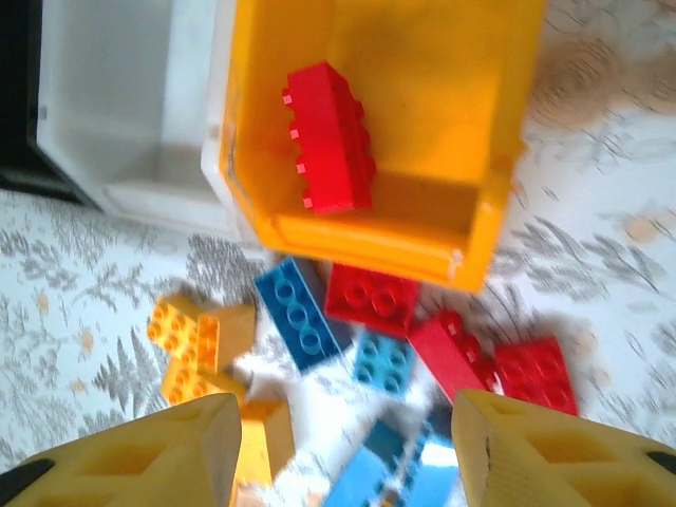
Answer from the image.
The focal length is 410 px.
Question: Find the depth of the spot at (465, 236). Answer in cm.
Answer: Maybe 19.8 cm.

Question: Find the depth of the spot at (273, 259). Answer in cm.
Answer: Maybe 26.9 cm.

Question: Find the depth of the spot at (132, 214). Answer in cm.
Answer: Maybe 26.3 cm.

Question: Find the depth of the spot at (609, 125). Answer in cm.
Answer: Maybe 19.7 cm.

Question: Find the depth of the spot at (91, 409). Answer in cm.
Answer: Maybe 34.4 cm.

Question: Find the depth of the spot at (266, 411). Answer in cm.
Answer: Maybe 26.2 cm.

